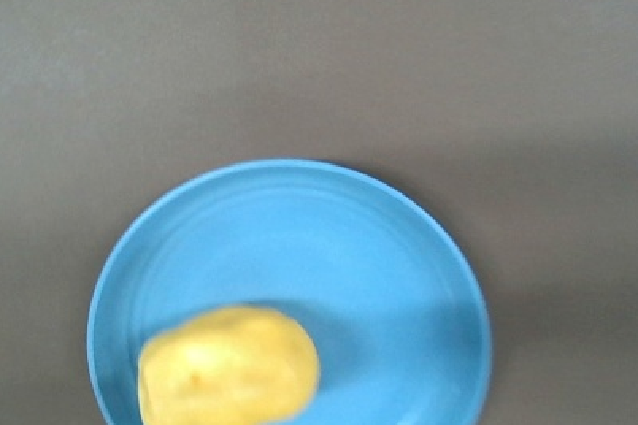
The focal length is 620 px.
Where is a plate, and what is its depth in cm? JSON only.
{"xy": [313, 240], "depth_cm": 31.2}
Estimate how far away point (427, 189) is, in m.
0.31
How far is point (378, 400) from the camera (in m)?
0.33
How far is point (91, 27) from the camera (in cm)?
29.2
